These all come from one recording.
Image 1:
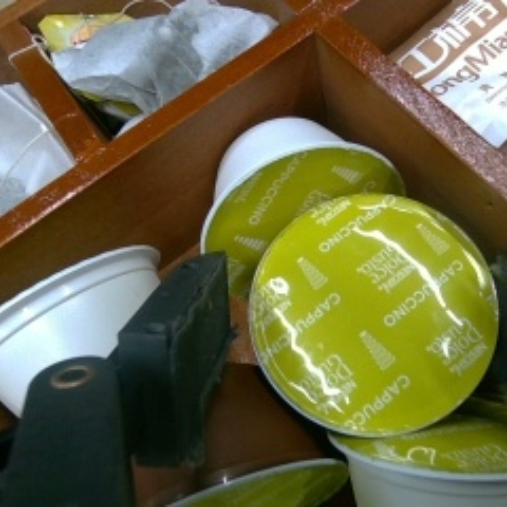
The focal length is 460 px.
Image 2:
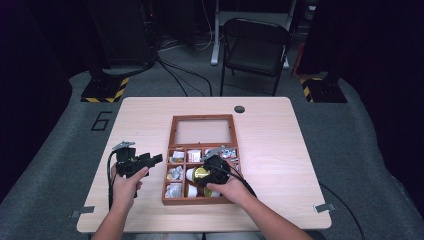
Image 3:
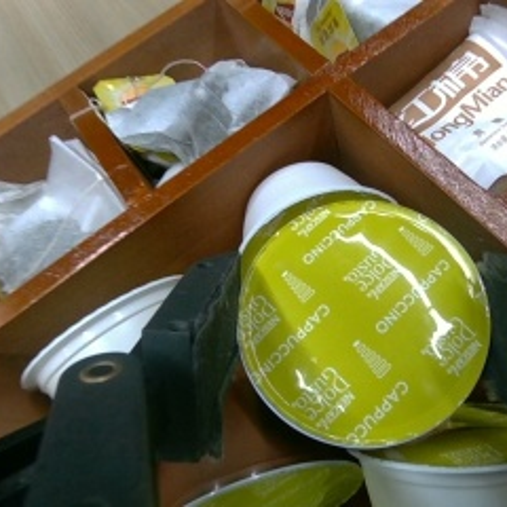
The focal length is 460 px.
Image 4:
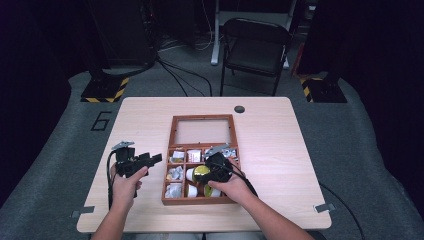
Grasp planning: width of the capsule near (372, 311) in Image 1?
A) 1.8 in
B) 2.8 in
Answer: A)
